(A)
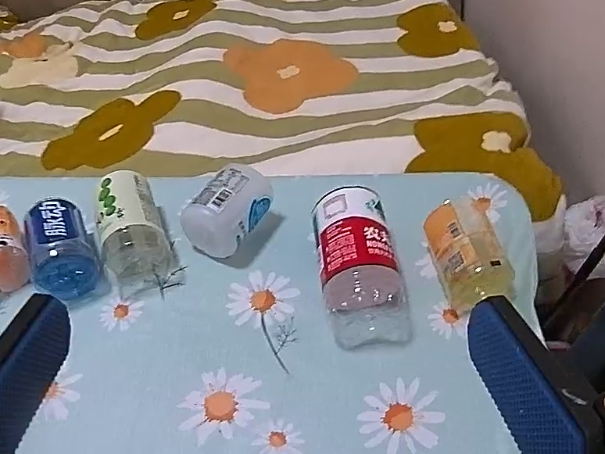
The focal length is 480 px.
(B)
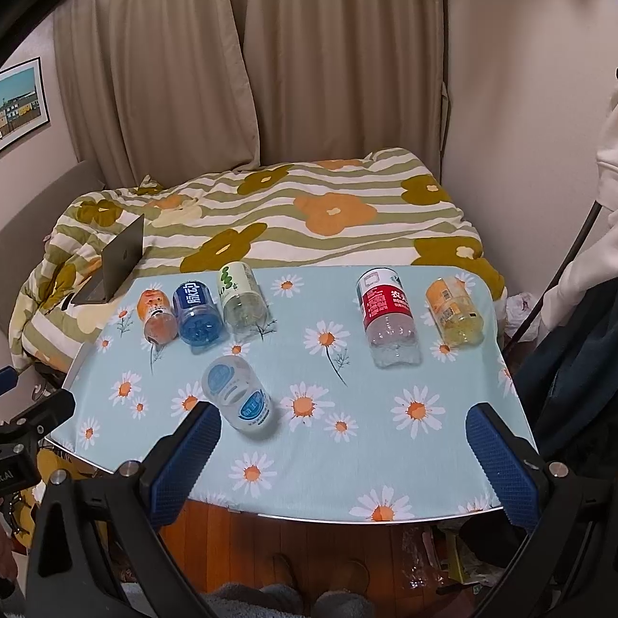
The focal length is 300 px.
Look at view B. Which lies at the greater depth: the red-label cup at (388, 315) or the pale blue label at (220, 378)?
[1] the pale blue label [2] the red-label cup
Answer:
[2]
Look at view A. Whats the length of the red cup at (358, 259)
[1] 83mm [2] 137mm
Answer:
[2]
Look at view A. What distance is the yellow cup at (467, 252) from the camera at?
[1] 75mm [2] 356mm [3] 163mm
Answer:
[2]
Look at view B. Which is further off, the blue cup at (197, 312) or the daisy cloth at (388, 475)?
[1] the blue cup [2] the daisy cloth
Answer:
[1]
